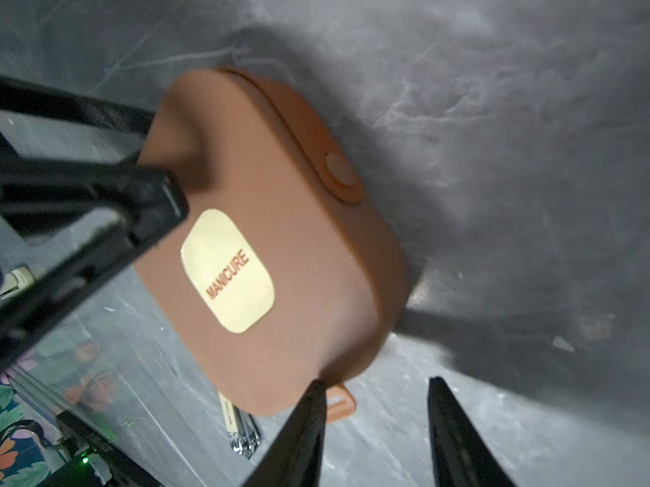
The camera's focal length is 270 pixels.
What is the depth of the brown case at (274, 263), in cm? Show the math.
Physical size ≈ 10.6 cm
Edges: (164, 97), (350, 377)
Size in pixels = sqrt((350 - 164)^2 + (377 - 97)^2) = 336 px
Distance = focal length * physical size / size in pixels = 270 * 10.6 / 336 = 8.5 cm
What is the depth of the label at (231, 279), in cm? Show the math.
Physical size ≈ 4.0 cm
Edges: (194, 225), (259, 319)
Size in pixels = sqrt((259 - 194)^2 + (319 - 225)^2) = 114 px
Distance = focal length * physical size / size in pixels = 270 * 4.0 / 114 = 9.5 cm
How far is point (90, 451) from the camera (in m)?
0.308
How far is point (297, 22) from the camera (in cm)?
9.1
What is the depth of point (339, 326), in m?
0.085
